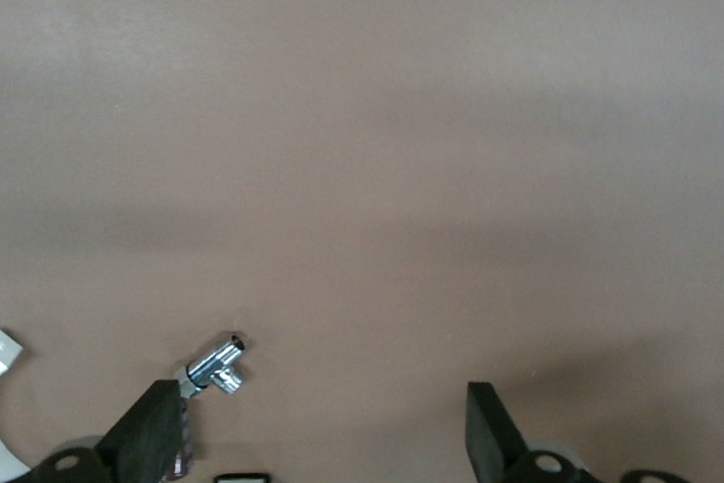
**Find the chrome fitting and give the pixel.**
x=218, y=362

